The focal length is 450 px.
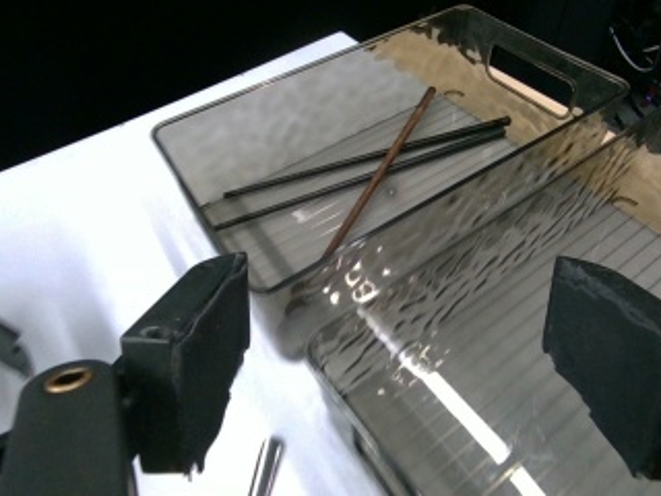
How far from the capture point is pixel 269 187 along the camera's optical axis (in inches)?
13.57

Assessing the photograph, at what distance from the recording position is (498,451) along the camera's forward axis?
21.5 cm

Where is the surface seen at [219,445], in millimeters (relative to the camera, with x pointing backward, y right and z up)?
(-234, -57, -102)

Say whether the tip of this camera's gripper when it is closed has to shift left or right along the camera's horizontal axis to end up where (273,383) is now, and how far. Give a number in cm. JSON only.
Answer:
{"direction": "left", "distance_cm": 4.6}

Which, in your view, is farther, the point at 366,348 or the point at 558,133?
the point at 558,133

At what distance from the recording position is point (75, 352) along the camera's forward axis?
27.8cm

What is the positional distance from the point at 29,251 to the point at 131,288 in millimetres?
95

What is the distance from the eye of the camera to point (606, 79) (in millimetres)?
273

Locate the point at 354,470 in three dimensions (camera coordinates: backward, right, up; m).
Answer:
(-0.218, 0.012, -0.109)

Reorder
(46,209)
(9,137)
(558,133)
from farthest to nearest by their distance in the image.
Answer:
1. (9,137)
2. (46,209)
3. (558,133)

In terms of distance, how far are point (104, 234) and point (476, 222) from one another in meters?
0.263

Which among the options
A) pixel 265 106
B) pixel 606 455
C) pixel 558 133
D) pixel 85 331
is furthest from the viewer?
pixel 265 106

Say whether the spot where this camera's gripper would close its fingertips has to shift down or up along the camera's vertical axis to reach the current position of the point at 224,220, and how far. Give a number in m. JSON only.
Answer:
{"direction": "up", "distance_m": 0.029}

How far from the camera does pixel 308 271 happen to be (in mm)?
199

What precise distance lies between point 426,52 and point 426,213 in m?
0.199

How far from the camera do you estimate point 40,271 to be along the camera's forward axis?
1.053ft

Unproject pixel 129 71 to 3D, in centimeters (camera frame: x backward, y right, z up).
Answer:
(-63.4, -27.9, 24.6)

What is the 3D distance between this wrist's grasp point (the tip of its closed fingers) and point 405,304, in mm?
108

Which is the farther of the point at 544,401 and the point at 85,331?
the point at 85,331

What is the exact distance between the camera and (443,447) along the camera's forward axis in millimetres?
219

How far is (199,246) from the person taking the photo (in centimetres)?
31.9

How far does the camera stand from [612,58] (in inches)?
47.46

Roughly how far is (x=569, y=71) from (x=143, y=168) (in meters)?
0.331

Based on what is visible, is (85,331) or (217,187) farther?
(217,187)

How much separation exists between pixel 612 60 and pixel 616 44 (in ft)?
0.205

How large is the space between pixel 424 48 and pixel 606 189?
0.580 feet

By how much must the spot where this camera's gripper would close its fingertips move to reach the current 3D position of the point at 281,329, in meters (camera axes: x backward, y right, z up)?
(-0.114, -0.038, -0.032)
